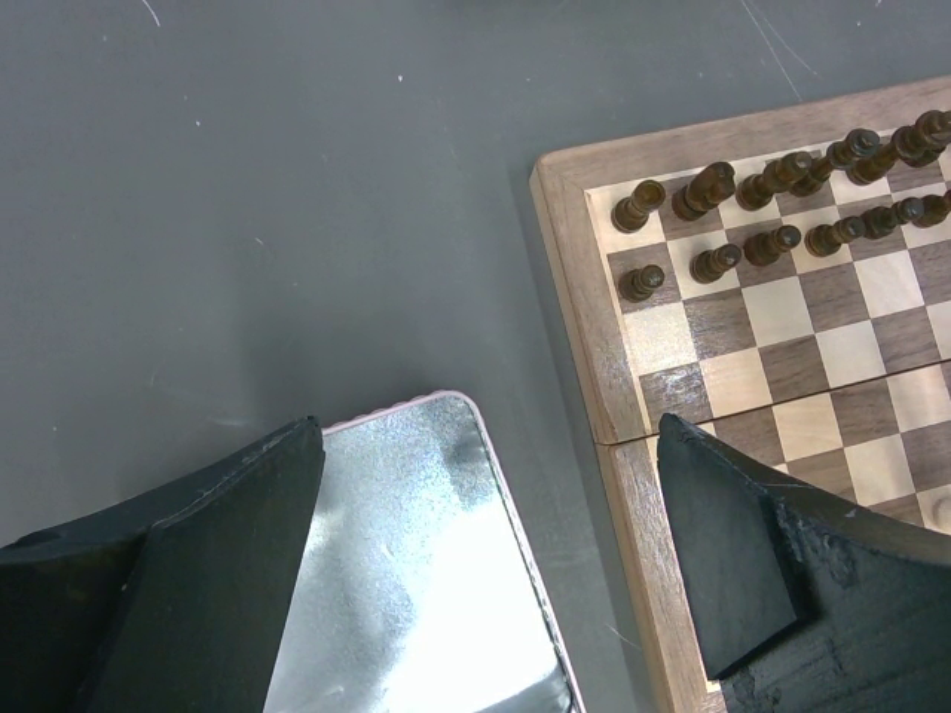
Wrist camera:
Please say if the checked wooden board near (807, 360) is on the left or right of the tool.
right
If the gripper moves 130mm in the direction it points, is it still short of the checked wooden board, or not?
no
